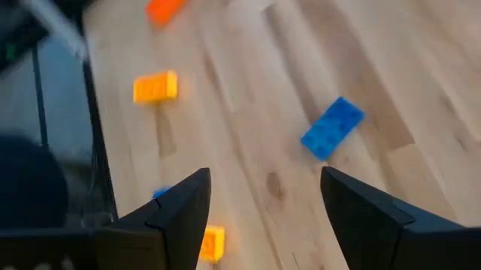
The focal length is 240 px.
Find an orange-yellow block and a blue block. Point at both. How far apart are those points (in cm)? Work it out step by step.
Orange-yellow block: pixel (154, 86), depth ≈ 34.9 cm
Blue block: pixel (343, 116), depth ≈ 25.1 cm
Gap in the image plane ≈ 23.7 cm
Depth gap = 34.9 - 25.1 = 9.8 cm
Straight-line distance = √(gap in the image plane² + depth gap²) = √(23.7² + 9.8²) = 25.6 cm
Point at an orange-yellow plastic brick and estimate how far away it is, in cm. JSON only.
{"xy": [159, 11], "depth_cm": 37.3}
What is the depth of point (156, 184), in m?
0.350
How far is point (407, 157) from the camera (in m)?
0.244
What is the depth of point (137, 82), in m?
0.360
